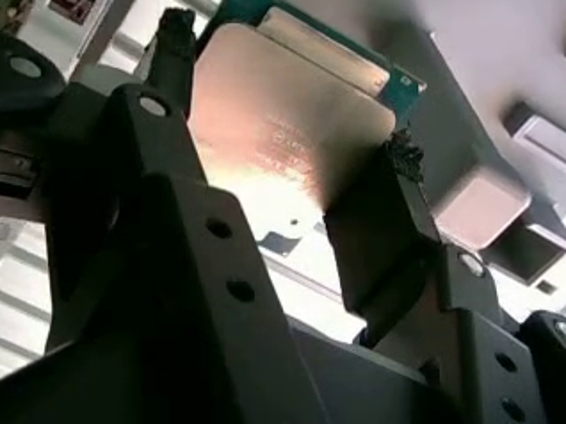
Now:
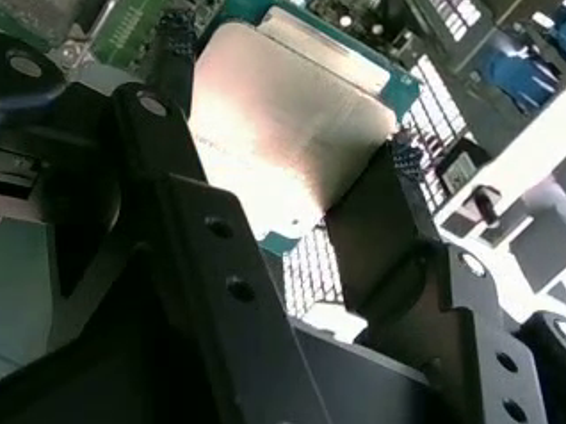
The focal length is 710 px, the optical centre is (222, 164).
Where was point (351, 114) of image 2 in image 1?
moved
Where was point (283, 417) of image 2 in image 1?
on the gripper
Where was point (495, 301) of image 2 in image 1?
on the gripper
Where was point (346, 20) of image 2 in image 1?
out of view
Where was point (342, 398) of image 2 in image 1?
on the gripper
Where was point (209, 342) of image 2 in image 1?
on the gripper
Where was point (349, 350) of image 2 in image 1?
on the gripper
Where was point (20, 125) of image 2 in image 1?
on the gripper
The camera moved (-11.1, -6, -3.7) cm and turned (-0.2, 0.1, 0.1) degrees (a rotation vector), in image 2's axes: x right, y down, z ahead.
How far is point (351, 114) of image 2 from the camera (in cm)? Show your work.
In image 1: it moved, so can't triangulate
Depth ≈ 14.2 cm
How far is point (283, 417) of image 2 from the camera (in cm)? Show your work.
In image 1: it moves with the camera, so can't triangulate
Depth ≈ 6.5 cm
